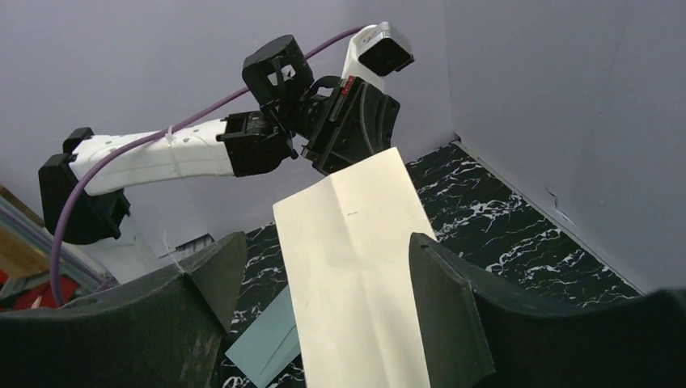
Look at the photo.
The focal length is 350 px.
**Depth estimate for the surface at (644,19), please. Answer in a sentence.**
The surface at (644,19) has a depth from the camera of 43.2 cm.

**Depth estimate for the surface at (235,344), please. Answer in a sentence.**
The surface at (235,344) has a depth from the camera of 67.7 cm.

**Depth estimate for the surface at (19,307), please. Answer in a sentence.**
The surface at (19,307) has a depth from the camera of 92.8 cm.

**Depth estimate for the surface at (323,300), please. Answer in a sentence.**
The surface at (323,300) has a depth from the camera of 27.2 cm.

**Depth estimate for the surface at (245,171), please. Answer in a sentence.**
The surface at (245,171) has a depth from the camera of 43.3 cm.

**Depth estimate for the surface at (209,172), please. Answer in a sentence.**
The surface at (209,172) has a depth from the camera of 42.9 cm.

